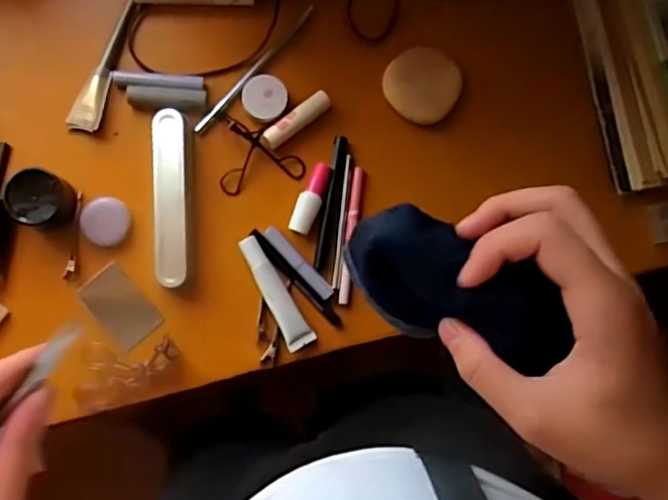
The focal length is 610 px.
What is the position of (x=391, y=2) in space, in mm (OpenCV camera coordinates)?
(55, -244, 610)

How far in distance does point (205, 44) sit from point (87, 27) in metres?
0.258

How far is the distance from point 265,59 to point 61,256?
0.275 meters

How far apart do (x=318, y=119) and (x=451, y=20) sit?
175mm

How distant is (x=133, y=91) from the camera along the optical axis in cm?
57.4

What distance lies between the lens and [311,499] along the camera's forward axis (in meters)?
0.377

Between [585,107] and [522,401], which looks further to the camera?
[585,107]

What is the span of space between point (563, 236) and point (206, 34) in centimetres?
46.0

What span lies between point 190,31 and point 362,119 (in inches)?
7.57

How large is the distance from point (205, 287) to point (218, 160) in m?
0.125

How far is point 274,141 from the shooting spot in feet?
1.950

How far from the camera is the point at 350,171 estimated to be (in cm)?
60.2

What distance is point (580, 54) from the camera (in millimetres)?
628

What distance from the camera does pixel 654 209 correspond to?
628 mm

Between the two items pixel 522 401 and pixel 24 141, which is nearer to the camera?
pixel 522 401

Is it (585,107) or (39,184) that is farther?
(585,107)

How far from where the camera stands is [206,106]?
1.940 feet

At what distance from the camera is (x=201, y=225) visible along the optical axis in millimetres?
589

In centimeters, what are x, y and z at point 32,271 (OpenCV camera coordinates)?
(-28.5, 2.0, 55.9)

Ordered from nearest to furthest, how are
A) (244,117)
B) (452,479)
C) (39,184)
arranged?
(452,479), (39,184), (244,117)

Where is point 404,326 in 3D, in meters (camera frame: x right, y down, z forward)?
(0.034, 0.037, 0.302)

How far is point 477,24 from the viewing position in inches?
25.10

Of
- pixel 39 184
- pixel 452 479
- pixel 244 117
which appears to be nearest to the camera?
pixel 452 479
